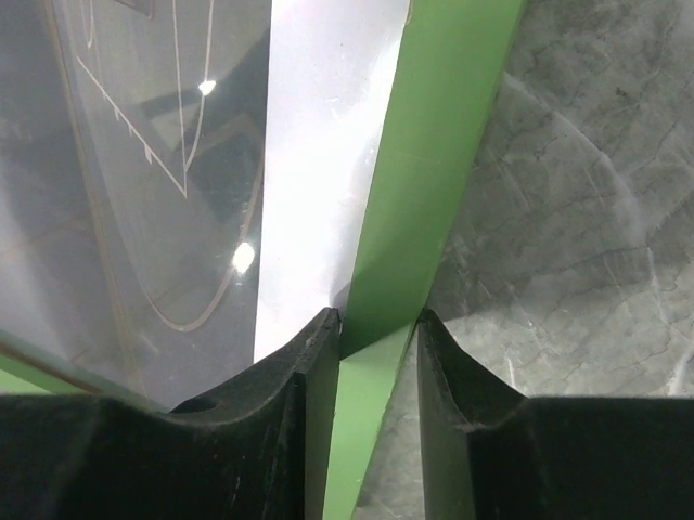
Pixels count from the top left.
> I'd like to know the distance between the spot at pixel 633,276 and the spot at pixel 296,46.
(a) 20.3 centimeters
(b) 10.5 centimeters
(b)
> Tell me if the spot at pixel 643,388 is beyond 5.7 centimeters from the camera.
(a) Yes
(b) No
(a)
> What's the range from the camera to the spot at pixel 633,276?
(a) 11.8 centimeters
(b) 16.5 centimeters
(a)
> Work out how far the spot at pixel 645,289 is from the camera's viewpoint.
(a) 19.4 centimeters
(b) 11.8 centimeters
(b)
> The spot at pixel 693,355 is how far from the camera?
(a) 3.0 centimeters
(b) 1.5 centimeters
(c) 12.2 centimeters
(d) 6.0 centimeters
(c)
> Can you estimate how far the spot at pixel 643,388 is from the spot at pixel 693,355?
1.8 centimeters.
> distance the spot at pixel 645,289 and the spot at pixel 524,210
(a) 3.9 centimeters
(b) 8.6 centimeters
(a)
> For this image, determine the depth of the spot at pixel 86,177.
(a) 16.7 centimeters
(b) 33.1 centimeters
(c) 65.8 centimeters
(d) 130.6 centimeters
(a)
